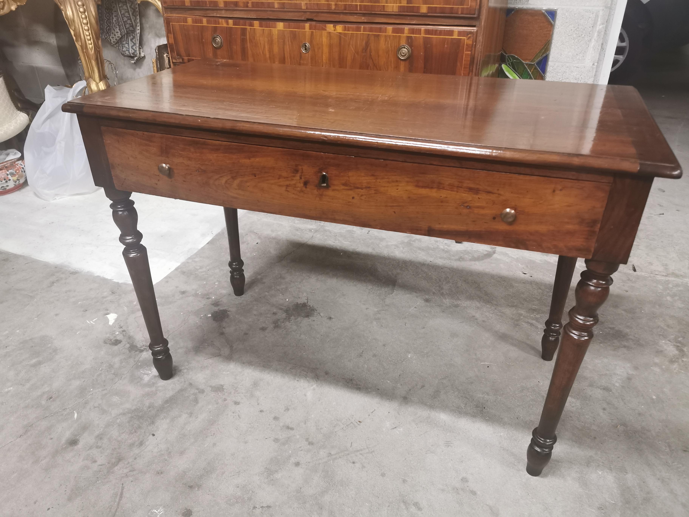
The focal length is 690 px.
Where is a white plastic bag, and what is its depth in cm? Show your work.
Position in the image: (57, 148)
Endpoints: (56, 86), (58, 198)
Size in the image = sqrt((58 - 56)^2 + (198 - 86)^2) = 112 px
True size: about 45.4 cm
Distance = focal length * true size / size in the image = 690 * 45.4 / 112 = 279.7 cm
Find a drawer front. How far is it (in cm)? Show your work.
Position in the image: (364, 192)
Endpoints: (109, 158), (599, 220)
Size in the image = sqrt((599 - 109)^2 + (220 - 158)^2) = 494 px
True size: about 92.3 cm
Distance = focal length * true size / size in the image = 690 * 92.3 / 494 = 128.9 cm
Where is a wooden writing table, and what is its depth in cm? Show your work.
Position in the image: (389, 169)
Endpoints: (62, 107), (641, 206)
Size in the image = sqrt((641 - 62)^2 + (206 - 107)^2) = 587 px
True size: about 112.5 cm
Distance = focal length * true size / size in the image = 690 * 112.5 / 587 = 132.2 cm
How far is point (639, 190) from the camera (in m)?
1.130
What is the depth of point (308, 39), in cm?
233.2
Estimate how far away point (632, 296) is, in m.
2.100
